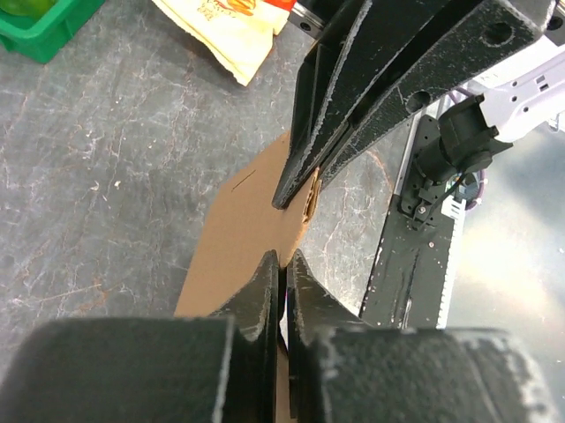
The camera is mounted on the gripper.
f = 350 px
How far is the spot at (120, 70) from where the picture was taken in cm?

47.2

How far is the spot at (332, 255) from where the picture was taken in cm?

47.7

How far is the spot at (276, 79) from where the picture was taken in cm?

54.5

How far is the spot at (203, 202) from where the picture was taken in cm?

44.8

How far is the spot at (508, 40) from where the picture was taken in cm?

10.5

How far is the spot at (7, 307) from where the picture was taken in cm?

35.3

